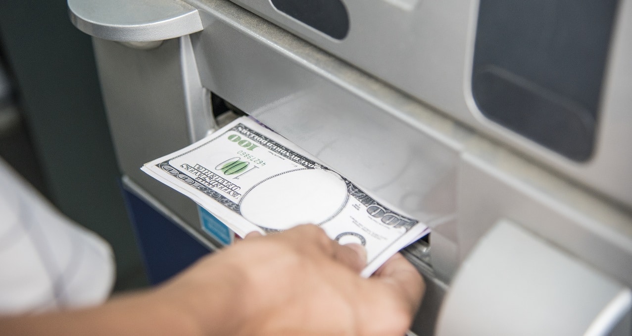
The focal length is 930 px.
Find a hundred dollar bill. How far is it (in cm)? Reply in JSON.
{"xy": [280, 190], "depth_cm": 51.9}
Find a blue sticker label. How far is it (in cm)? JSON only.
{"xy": [215, 227], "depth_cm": 58.4}
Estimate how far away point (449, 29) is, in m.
0.404
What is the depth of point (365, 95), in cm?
44.8
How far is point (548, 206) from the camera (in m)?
0.398
